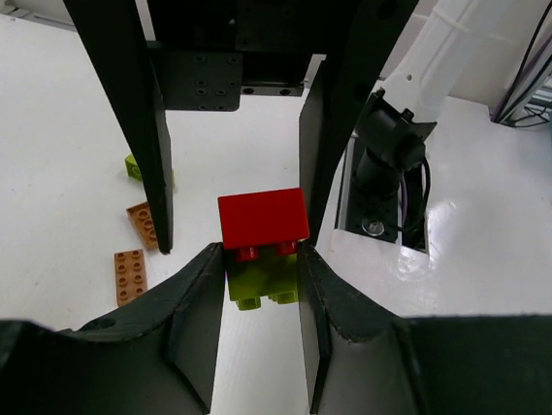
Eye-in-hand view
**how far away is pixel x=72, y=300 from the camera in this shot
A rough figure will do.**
39 centimetres

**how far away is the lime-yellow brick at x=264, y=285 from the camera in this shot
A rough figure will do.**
15 centimetres

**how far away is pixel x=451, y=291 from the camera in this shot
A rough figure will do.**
47 centimetres

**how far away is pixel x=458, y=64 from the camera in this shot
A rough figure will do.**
40 centimetres

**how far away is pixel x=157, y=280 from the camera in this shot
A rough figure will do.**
42 centimetres

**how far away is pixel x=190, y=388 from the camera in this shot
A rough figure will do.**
9 centimetres

